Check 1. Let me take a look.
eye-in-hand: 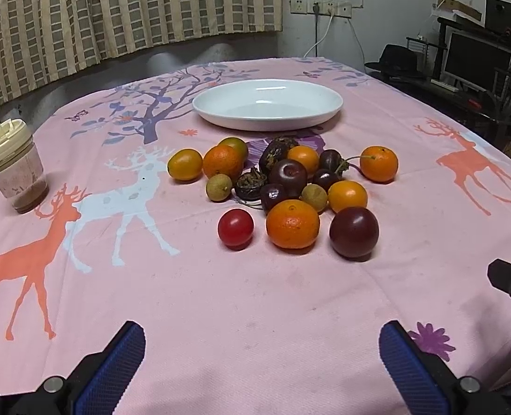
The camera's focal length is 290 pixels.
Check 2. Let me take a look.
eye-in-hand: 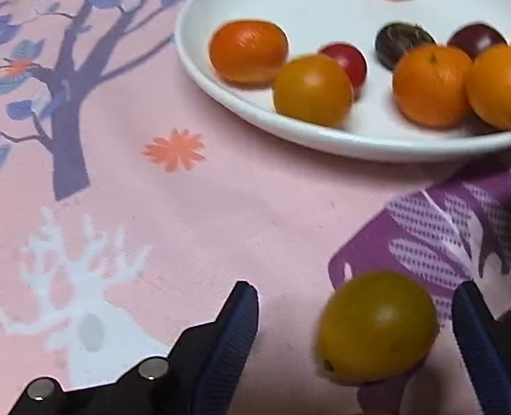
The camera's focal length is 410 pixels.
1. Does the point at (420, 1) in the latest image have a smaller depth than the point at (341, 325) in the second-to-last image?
no
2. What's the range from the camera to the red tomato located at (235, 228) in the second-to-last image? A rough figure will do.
230 mm
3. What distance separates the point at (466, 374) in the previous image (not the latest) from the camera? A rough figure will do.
123 mm
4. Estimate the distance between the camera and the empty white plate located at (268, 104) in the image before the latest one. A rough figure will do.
519 mm
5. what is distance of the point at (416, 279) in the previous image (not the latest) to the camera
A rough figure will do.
190 mm
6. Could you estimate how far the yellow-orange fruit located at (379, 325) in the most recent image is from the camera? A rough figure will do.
115 mm
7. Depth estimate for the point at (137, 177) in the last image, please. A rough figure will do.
199 mm
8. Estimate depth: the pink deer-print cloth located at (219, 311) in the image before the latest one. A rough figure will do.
188 mm
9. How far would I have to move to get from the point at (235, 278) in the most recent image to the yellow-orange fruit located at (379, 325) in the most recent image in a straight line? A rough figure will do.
66 mm
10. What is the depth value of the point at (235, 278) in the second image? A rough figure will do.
163 mm
